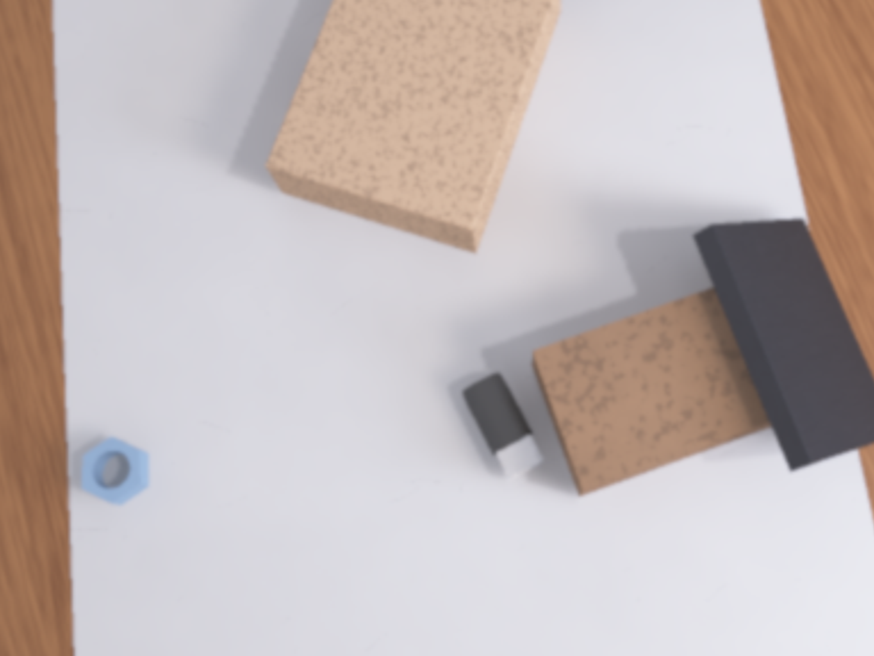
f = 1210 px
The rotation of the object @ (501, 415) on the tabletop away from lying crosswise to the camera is 63°.
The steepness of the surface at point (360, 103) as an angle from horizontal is 0°.
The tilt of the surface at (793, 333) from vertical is 48°.
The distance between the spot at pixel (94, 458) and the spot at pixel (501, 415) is 7 inches.
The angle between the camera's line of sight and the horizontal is 77°.
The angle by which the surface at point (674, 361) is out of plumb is 90°.
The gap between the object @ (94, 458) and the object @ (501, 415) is 6 inches.
